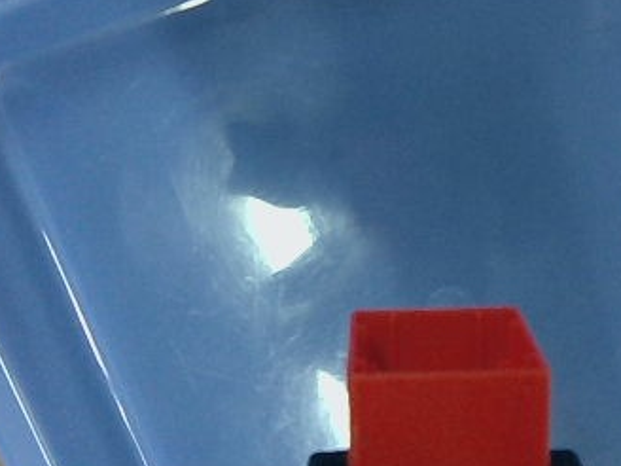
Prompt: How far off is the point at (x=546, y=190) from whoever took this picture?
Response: Depth: 0.255 m.

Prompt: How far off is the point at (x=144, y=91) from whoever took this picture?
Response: Depth: 0.251 m.

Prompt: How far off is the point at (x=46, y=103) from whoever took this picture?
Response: Depth: 0.253 m.

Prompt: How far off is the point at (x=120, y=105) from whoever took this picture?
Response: Depth: 0.252 m.

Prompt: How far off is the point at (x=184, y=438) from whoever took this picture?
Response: Depth: 0.278 m.

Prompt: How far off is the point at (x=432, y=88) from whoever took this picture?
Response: Depth: 0.248 m.

